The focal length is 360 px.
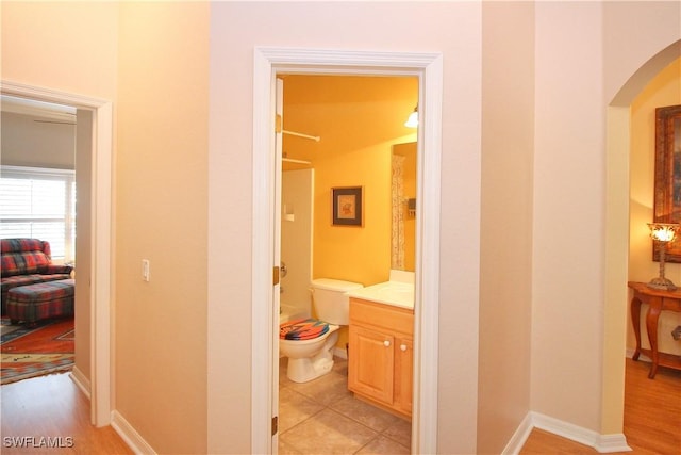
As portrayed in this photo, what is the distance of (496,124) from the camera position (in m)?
1.81

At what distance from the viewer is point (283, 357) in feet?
11.5

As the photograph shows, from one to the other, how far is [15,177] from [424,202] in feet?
20.8

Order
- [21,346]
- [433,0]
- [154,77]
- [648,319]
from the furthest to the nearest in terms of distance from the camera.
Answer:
[21,346]
[648,319]
[154,77]
[433,0]

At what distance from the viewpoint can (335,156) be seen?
11.1ft

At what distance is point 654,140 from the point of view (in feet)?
10.3

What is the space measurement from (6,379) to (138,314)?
198cm

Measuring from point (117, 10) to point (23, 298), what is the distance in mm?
3892

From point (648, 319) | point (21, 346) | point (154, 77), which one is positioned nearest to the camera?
point (154, 77)

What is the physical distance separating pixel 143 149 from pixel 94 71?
2.07ft

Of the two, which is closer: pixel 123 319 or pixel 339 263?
pixel 123 319

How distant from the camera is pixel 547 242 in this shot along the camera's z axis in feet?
7.57

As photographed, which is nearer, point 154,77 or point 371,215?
point 154,77

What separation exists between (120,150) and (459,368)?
7.36 feet

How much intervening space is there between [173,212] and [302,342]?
4.92ft

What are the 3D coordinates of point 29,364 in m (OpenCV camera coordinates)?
(-2.83, 1.25, 3.28)

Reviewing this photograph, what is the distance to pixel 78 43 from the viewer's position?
2.08 meters

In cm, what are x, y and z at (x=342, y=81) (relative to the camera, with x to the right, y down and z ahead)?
(1, -113, 278)

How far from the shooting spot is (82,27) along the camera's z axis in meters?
2.09

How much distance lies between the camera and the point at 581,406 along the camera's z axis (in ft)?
7.29

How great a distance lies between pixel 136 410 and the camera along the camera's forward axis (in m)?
2.08

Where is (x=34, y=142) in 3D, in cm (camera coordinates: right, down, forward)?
(-455, -127, 536)

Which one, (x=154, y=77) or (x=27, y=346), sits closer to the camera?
(x=154, y=77)
